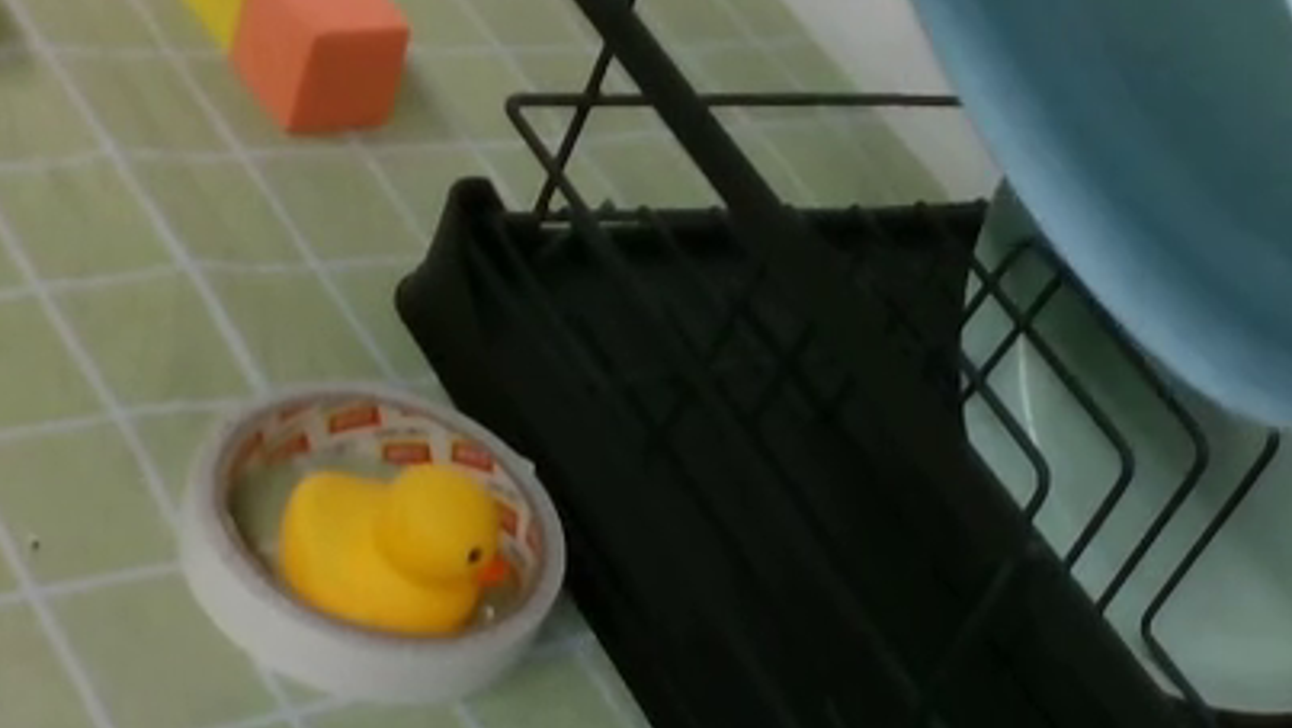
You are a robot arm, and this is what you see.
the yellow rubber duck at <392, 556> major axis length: 5.2 cm
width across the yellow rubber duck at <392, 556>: 3.6 cm
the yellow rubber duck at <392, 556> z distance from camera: 45.9 cm
